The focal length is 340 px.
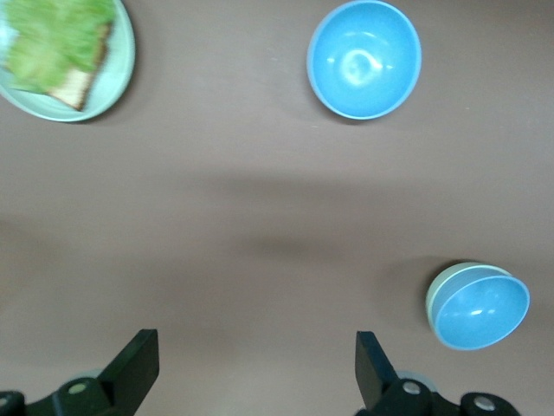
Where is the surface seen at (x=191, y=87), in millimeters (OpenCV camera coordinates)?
(-121, -170, 460)

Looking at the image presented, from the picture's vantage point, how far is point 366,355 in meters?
0.129

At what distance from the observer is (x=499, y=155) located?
0.477 metres

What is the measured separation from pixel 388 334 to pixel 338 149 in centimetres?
31.4

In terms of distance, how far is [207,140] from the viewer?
47.7 centimetres

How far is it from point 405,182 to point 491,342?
267 mm

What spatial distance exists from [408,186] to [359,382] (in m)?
0.395

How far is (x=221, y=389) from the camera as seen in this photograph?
57.8 centimetres

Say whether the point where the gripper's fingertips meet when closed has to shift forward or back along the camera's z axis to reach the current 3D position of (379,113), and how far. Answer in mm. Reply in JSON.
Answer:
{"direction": "forward", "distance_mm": 260}

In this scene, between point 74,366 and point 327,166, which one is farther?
point 74,366

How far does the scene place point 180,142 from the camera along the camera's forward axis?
478 millimetres

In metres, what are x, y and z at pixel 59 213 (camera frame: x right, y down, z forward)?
(-0.335, 0.003, 0.505)

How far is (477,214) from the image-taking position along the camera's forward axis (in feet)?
1.638

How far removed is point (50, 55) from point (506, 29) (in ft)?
1.932

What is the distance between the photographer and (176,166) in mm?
487

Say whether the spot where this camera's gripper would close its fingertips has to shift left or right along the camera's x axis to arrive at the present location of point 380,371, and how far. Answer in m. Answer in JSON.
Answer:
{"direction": "right", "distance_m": 0.045}

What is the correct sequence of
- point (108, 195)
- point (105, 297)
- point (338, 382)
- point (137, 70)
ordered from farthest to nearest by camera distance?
point (338, 382), point (105, 297), point (108, 195), point (137, 70)

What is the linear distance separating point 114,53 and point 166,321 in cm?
40.6

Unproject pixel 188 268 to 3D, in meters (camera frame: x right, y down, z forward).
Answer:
(-0.143, 0.088, 0.524)

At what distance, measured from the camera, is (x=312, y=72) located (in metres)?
0.416

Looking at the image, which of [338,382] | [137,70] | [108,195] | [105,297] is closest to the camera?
[137,70]

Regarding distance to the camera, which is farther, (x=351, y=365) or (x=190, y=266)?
(x=351, y=365)

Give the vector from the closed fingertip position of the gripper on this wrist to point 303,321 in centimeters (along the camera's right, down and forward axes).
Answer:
(4.9, 11.7, 38.1)

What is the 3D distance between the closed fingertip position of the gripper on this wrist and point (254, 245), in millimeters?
352

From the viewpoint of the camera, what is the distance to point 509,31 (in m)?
0.437

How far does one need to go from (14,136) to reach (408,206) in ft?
1.907

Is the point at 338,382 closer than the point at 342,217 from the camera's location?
No
